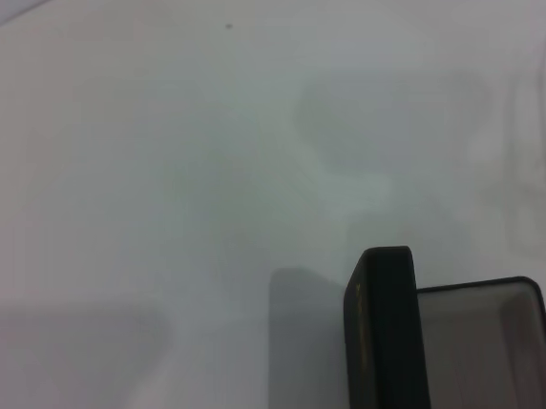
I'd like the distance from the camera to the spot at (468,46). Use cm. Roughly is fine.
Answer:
The camera is 31 centimetres from the spot at (468,46).
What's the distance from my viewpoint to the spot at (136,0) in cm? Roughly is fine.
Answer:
32 centimetres.
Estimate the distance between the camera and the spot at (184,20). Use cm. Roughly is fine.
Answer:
It's about 31 centimetres away.
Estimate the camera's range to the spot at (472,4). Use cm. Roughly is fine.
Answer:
32 centimetres from the camera.
